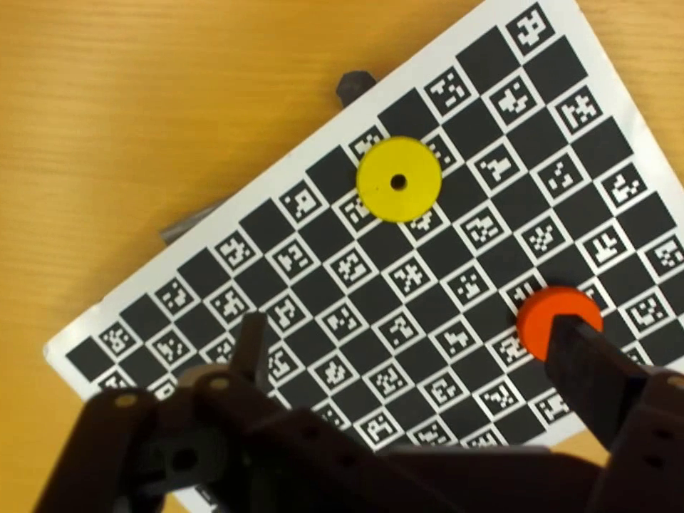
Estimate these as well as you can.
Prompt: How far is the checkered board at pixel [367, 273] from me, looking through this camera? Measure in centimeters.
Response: about 25.2cm

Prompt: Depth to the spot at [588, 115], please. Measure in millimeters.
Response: about 231mm

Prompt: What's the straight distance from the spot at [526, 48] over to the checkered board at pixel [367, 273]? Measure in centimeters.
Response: about 11.9cm

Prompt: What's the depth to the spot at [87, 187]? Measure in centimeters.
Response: about 26.7cm

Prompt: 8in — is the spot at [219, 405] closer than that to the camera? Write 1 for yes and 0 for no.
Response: 1

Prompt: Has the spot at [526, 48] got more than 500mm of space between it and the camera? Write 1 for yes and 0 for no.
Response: 0

